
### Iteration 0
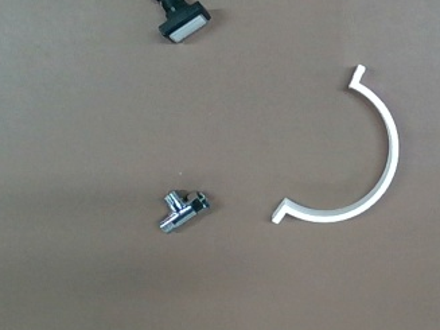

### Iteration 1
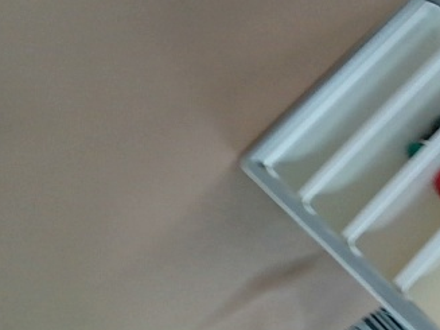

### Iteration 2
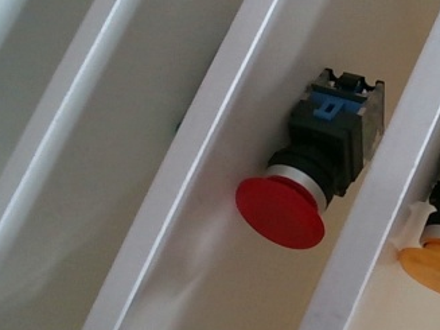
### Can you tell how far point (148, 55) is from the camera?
~0.233 m

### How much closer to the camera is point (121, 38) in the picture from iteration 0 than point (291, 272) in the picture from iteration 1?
0.119 m

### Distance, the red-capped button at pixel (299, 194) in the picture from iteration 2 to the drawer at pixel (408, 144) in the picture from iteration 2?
~0.062 m

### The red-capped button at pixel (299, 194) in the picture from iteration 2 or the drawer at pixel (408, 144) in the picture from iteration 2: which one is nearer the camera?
the drawer

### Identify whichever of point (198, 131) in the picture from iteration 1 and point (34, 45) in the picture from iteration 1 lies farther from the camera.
point (198, 131) in the picture from iteration 1

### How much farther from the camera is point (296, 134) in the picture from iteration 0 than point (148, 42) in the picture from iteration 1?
0.139 m

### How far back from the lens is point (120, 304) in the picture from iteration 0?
~0.629 m

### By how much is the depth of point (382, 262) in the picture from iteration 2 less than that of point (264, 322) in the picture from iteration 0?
0.455 m

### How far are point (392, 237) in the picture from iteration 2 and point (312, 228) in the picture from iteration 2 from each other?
~0.051 m

